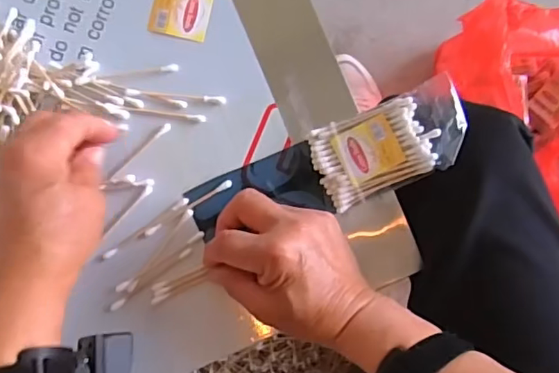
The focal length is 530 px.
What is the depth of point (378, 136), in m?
0.381
